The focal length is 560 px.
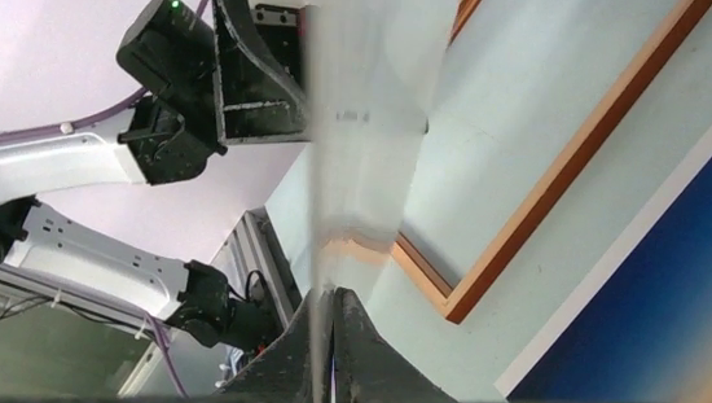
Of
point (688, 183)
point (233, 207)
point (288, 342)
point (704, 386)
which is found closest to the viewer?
point (288, 342)

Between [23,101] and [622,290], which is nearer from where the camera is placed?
[622,290]

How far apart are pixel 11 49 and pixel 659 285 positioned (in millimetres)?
868

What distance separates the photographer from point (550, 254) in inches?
18.58

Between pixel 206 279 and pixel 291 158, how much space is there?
1.191ft

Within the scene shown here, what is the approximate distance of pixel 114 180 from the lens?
0.521 metres

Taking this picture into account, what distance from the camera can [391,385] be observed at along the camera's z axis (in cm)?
8.0

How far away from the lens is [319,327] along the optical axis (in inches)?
4.24

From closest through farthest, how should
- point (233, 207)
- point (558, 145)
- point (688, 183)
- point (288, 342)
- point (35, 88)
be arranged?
point (288, 342) → point (688, 183) → point (558, 145) → point (35, 88) → point (233, 207)

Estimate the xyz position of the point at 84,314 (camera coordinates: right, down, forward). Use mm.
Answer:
(-497, 206, 987)

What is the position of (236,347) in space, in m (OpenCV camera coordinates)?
(-0.163, 0.198, 0.740)

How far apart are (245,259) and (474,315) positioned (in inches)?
20.77

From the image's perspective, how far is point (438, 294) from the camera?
0.532m

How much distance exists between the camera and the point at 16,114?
83.9cm

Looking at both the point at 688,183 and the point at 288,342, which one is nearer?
the point at 288,342

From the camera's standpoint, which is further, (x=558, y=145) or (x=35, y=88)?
(x=35, y=88)

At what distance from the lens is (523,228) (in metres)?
0.497

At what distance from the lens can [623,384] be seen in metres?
0.376

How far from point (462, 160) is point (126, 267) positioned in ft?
1.335

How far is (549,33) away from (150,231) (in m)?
0.736

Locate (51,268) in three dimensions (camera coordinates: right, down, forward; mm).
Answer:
(-344, 76, 609)

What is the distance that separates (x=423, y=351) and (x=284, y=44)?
1.023ft

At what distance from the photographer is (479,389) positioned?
1.523ft
